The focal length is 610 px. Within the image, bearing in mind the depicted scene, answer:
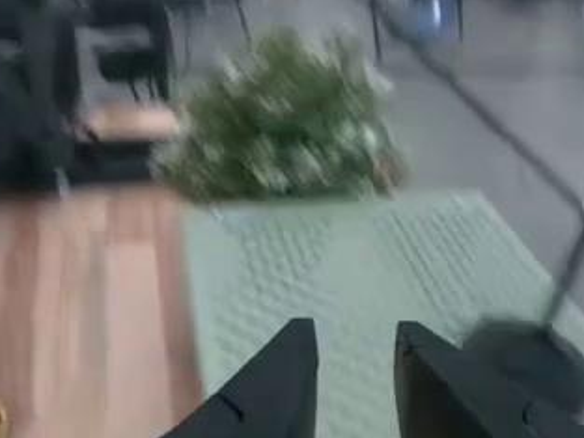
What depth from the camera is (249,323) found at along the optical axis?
314 millimetres

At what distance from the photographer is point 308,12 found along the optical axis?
3.76m

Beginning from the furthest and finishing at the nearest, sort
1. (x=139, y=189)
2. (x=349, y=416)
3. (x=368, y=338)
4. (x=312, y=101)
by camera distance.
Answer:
(x=139, y=189)
(x=312, y=101)
(x=368, y=338)
(x=349, y=416)

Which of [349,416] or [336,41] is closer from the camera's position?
[349,416]

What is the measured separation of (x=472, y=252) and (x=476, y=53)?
3426 mm

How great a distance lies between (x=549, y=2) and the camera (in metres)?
4.51

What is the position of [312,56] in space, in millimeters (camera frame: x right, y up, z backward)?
(14, 112, -422)

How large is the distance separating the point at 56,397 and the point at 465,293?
289 millimetres

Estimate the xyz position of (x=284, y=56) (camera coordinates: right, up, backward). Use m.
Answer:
(-0.005, 0.110, -0.417)

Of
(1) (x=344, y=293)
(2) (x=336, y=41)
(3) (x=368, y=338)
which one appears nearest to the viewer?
(3) (x=368, y=338)

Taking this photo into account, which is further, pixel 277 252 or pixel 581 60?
pixel 581 60

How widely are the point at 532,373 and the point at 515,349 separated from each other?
0.56 inches

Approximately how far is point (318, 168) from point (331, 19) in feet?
11.43

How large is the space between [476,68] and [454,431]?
11.522ft

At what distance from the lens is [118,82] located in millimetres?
405

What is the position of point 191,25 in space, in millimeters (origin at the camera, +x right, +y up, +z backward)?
(-551, 1062, -3371)

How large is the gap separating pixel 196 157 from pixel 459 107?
8.801ft

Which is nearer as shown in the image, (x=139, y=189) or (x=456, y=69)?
(x=139, y=189)

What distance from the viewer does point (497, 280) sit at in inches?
14.13

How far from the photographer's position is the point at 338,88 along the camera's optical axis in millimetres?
425

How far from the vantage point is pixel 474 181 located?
2364 millimetres

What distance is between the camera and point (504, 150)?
2.60 metres

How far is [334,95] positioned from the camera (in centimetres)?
42.3
